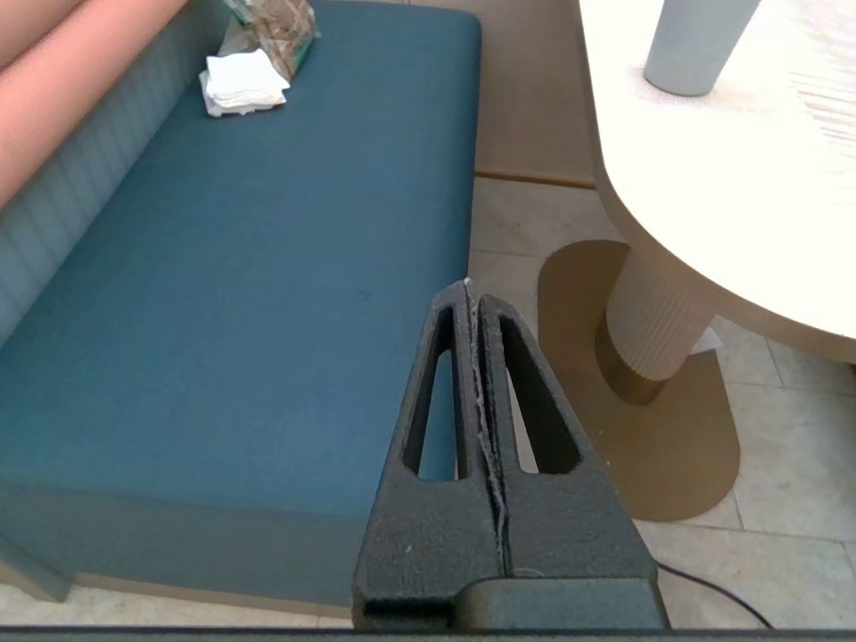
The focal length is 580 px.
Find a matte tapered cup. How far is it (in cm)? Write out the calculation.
Position in the image: (678, 43)
Opposite edges: (657, 29), (731, 51)
Size in the image = sqrt((731 - 657)^2 + (51 - 29)^2) = 77 px
Actual size: about 6.1 cm
Depth = focal length * actual size / size in the image = 580 * 6.1 / 77 = 45.9 cm
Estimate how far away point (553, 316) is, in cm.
128.5
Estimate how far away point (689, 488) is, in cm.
103.5
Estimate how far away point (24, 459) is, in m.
0.543
